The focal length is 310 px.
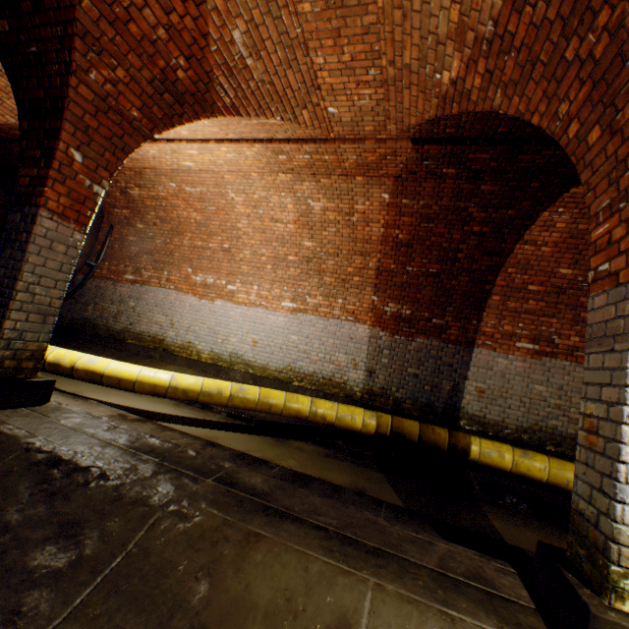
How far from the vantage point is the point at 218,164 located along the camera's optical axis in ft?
20.4

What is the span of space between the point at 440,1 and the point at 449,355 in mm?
5383

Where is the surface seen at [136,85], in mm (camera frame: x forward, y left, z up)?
(3264, 1851, 2381)

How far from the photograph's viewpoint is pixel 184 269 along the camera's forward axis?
8.52 meters

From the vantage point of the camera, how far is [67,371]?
193 inches

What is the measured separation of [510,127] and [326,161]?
8.76ft

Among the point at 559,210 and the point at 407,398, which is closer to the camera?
the point at 559,210

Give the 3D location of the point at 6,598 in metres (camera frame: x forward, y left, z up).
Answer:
(1.43, 1.40, -1.29)

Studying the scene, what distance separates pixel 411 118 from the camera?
13.4 ft

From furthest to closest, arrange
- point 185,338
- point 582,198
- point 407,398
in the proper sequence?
point 185,338, point 407,398, point 582,198

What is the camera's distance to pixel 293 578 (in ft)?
5.22

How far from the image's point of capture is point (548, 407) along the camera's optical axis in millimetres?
5809

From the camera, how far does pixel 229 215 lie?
757 centimetres

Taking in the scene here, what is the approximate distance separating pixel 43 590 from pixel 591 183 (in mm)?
3882

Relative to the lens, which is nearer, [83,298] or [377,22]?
[377,22]

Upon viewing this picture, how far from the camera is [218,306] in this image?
8102 millimetres

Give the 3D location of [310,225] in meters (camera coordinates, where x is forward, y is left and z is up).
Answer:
(6.99, 0.10, 1.98)

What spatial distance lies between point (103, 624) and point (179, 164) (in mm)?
7092

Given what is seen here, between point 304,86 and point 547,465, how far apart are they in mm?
6404

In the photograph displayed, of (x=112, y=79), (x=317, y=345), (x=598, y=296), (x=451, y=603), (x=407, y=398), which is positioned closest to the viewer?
(x=451, y=603)

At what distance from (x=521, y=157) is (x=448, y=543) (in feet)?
15.5

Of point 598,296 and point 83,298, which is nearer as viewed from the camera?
point 598,296

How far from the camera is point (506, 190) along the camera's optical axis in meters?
5.15
